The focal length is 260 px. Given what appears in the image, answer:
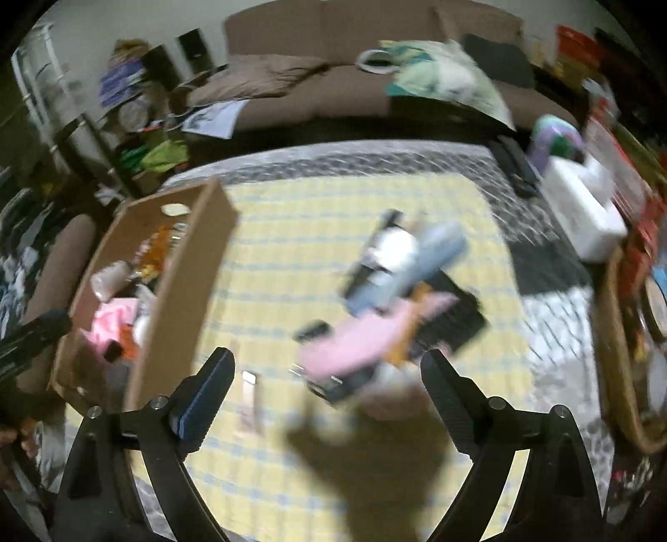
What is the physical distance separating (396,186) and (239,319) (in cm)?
31.4

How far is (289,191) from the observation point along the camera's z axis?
0.423m

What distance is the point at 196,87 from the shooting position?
2.717 ft

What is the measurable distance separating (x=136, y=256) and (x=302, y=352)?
391 mm

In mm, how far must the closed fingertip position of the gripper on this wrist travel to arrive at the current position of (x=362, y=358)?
108

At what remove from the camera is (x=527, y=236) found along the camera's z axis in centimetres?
30.4

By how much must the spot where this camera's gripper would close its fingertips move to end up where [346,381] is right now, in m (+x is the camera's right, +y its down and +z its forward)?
(0.017, 0.063, 0.101)

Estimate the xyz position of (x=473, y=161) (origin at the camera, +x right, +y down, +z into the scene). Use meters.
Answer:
(0.295, -0.231, 0.418)

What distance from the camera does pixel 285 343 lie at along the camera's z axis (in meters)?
0.279

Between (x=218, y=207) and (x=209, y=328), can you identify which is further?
(x=218, y=207)

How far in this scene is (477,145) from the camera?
45.0 centimetres

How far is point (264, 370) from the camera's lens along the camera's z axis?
265 mm

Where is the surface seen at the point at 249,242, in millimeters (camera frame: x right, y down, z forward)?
(-119, -52, 374)

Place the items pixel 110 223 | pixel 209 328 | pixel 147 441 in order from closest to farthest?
pixel 147 441 < pixel 209 328 < pixel 110 223

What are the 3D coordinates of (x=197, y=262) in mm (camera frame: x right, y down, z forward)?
(-162, -17, 290)

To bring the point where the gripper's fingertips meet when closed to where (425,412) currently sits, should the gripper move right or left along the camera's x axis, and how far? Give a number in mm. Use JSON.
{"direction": "right", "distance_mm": 96}

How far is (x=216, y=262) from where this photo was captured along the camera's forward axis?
338mm

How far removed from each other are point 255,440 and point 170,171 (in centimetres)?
142.8

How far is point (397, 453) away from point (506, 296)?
0.725 feet

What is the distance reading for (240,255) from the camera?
0.363 m

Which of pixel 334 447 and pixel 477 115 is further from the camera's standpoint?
pixel 477 115

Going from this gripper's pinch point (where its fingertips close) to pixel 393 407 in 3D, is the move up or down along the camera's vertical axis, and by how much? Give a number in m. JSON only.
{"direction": "down", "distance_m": 0.093}

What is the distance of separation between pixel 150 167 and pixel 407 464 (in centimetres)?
157.2

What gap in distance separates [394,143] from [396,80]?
1.433ft

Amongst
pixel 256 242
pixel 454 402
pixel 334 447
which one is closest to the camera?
pixel 454 402

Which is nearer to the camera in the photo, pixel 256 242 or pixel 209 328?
pixel 209 328

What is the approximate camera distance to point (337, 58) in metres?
0.997
